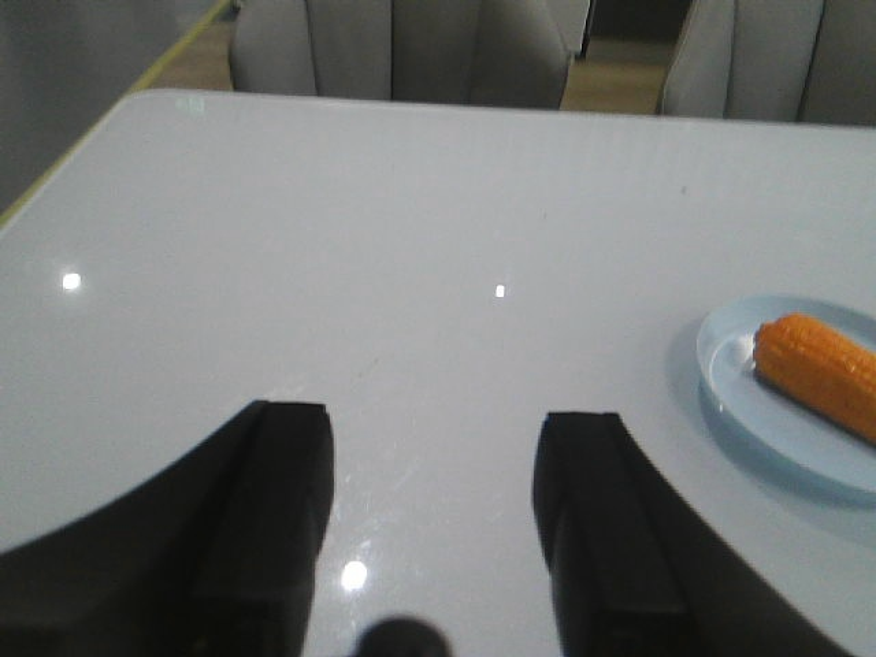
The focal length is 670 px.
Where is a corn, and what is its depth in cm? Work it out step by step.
Position in the image: (808, 359)
Edges: (806, 405), (845, 336)
Size in the image = √((845 - 806)² + (405 - 336)²) = 79 px
Real size ≈ 5.2 cm
Distance = focal length · real size / size in the image = 670 · 5.2 / 79 = 44.1 cm
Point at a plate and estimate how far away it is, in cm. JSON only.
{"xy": [798, 434], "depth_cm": 43.5}
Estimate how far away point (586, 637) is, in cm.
7.8
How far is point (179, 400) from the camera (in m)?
0.432
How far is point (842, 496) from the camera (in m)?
0.397
